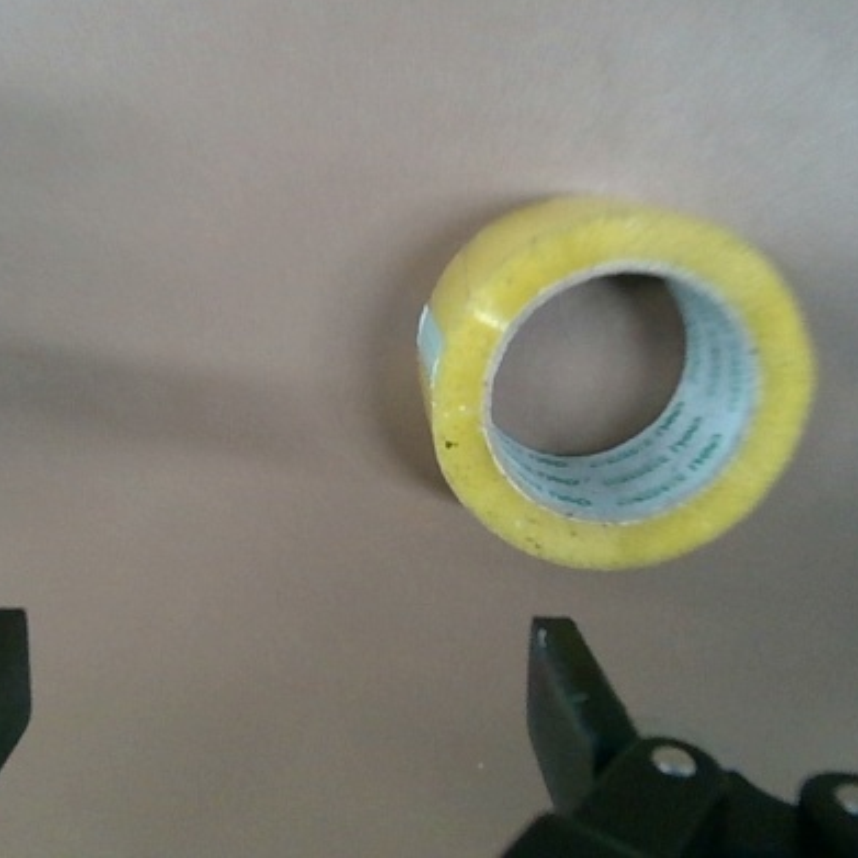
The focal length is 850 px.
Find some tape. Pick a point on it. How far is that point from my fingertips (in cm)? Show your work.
Where the fingertips would meet: at (280, 662), depth ≈ 16.4 cm
Tape: at (641, 501), depth ≈ 26.2 cm
Forward = object depth − fingertip depth = 26.2 − 16.4 = 9.8 cm
Right of the fingertips ≈ 10.6 cm
Down from the fingertips ≈ -1.3 cm
Total distance = √(forward² + right² + down²) = √(9.8² + 10.6² + (-1.3)²) = 14.5 cm
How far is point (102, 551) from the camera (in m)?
0.309
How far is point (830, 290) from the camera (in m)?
0.283
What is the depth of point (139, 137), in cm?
27.3
